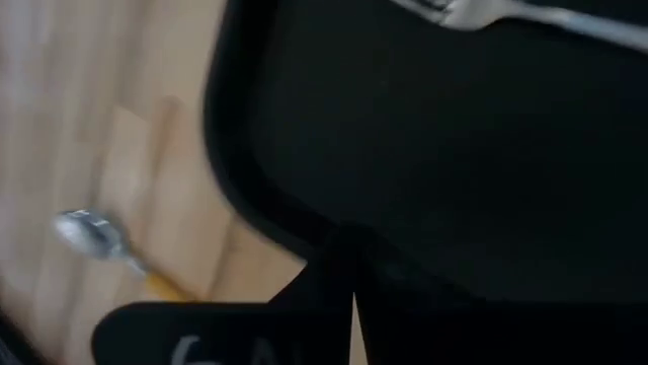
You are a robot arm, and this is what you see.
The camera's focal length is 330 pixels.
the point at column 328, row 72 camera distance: 169 mm
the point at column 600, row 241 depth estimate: 130 mm
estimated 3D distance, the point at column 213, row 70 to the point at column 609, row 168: 189 mm
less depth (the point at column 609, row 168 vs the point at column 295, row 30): the point at column 609, row 168
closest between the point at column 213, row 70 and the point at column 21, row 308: the point at column 213, row 70
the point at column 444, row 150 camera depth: 150 mm
